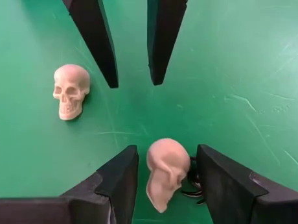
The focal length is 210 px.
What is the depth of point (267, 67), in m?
0.132
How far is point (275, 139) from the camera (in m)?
0.115
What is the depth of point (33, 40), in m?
0.156
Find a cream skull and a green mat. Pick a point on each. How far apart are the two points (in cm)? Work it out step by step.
Cream skull: pixel (166, 172), depth ~ 10.3 cm
Green mat: pixel (275, 77), depth ~ 12.9 cm
Offset across the image ~ 8.7 cm
Depth offset = 12.9 - 10.3 = 2.6 cm
Distance = sqrt(offset across the image**2 + depth offset**2) = sqrt(8.7**2 + 2.6**2) = 9.1 cm
